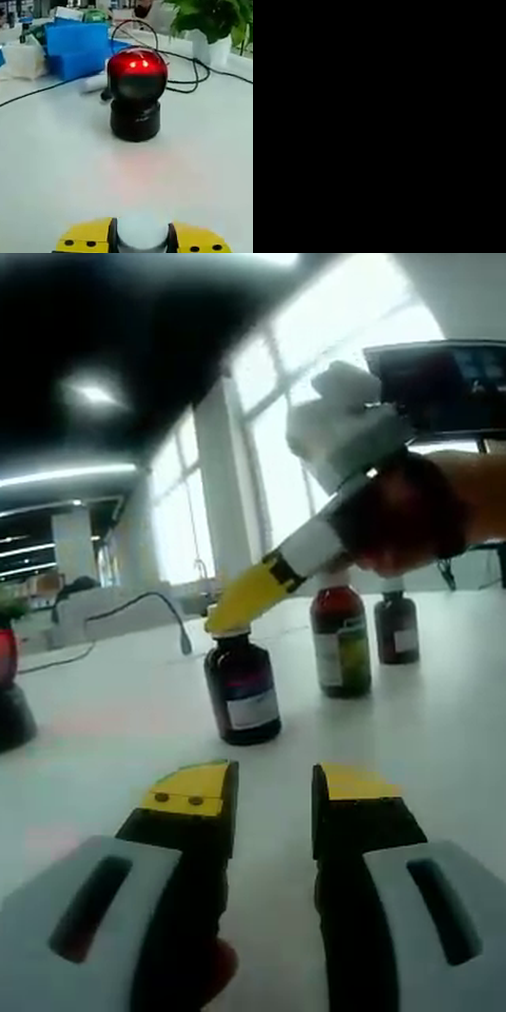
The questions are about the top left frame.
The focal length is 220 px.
The 3D distance between the red-lit barcode scanner at pixel [136, 94] and the white table at pixel [246, 171] comes to 19.0 centimetres.
To grasp the red-lit barcode scanner at pixel [136, 94], the gripper must open about 7.5 centimetres.
The camera sees the white table at pixel [246, 171] at a depth of 28.9 centimetres.
At full length, the red-lit barcode scanner at pixel [136, 94] measures close to 13.9 centimetres.
The z-distance from the camera to the red-lit barcode scanner at pixel [136, 94] is 31.0 centimetres.
